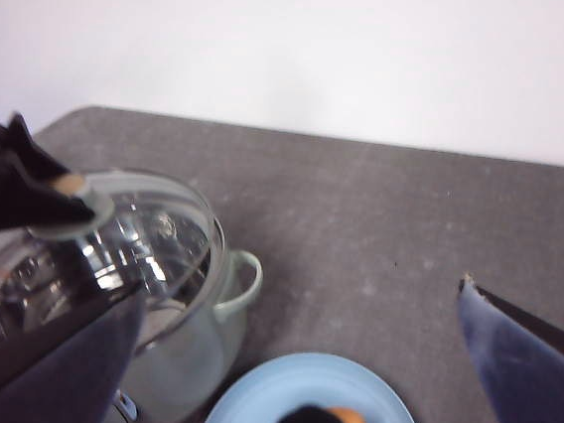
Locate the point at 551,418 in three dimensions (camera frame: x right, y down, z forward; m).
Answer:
(0.052, 0.040, 0.085)

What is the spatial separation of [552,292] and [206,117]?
27.60 inches

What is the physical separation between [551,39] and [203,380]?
61.6 cm

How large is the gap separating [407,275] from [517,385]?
1.579 feet

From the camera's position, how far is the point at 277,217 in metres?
0.674

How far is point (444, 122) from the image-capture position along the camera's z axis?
735 mm

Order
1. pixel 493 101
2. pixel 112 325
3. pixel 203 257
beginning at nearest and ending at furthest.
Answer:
1. pixel 112 325
2. pixel 203 257
3. pixel 493 101

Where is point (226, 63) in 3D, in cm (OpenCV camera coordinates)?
(-10.2, -27.6, 83.5)

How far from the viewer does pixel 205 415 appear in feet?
1.480

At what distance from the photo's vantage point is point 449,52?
66.2 centimetres

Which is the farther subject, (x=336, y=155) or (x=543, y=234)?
(x=336, y=155)

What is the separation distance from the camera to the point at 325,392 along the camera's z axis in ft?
1.473

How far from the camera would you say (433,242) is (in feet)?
1.969

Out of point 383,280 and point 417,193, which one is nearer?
point 383,280

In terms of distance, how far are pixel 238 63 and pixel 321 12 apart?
19.1 centimetres

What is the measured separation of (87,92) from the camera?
1031 mm

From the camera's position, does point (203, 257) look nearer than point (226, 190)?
Yes

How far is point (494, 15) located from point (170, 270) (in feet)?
1.806

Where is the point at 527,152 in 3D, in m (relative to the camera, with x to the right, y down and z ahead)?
(0.398, -0.096, 0.710)

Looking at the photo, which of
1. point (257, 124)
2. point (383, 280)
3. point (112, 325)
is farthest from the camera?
point (257, 124)

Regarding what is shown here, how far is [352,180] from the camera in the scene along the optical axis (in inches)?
28.61

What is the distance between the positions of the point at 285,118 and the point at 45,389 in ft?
2.654

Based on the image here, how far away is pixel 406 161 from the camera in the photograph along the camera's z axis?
75.1 cm
